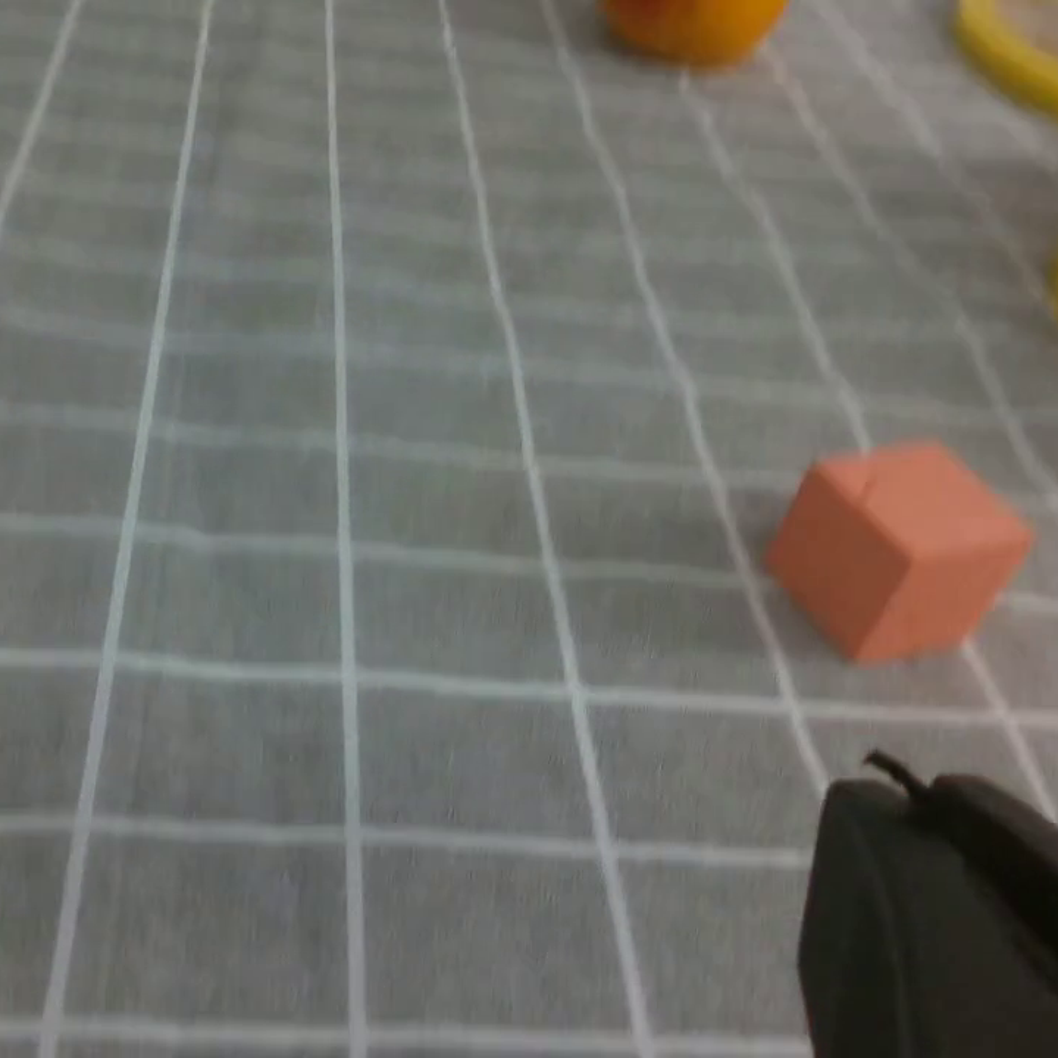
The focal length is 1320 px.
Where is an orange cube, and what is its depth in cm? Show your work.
Location: (898, 547)
Edges: (807, 470), (977, 626)
Span in pixels = sqrt((977 - 807)^2 + (626 - 470)^2) = 231 px
Actual span ≈ 5.3 cm
Distance = focal length * actual span / span in pixels = 1320 * 5.3 / 231 = 30.3 cm
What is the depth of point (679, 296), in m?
0.41
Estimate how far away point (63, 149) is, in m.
0.41
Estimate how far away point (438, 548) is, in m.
0.30
